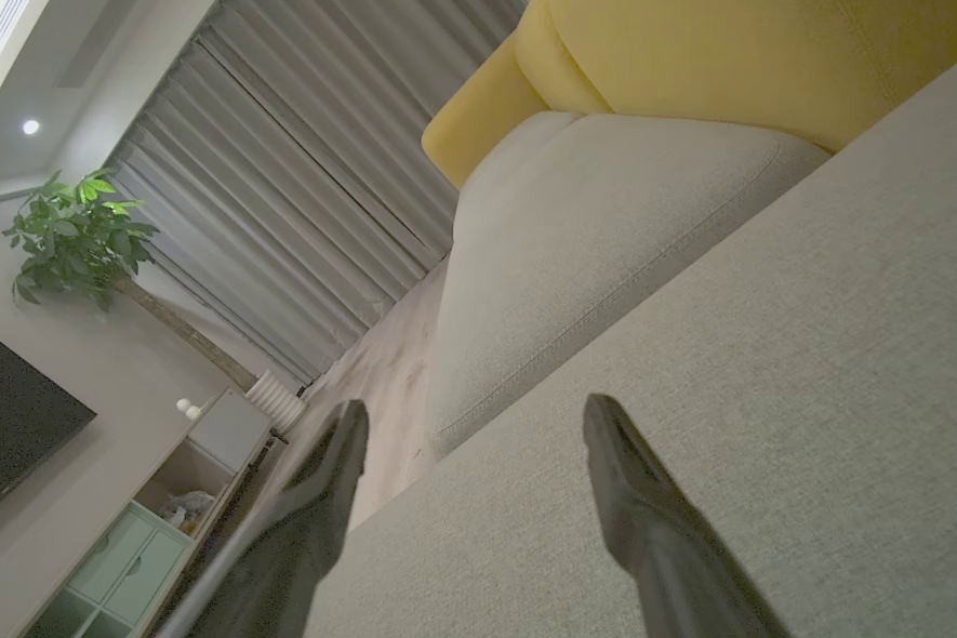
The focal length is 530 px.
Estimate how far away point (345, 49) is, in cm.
318.7
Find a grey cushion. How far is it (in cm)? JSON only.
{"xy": [882, 376], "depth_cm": 21.0}
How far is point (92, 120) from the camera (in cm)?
332.4
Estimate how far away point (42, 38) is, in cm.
257.8
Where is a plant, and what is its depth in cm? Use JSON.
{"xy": [80, 236], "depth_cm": 286.0}
